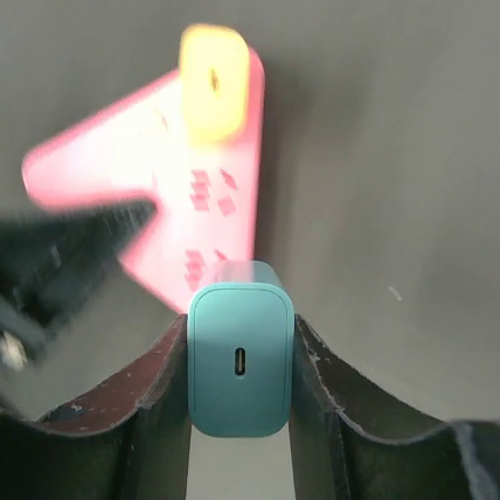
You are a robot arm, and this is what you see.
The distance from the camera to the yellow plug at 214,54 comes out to 191 mm.
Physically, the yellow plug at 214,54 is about 49 mm in length.
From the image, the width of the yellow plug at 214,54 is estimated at 28 mm.
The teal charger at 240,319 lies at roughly 118 mm from the camera.
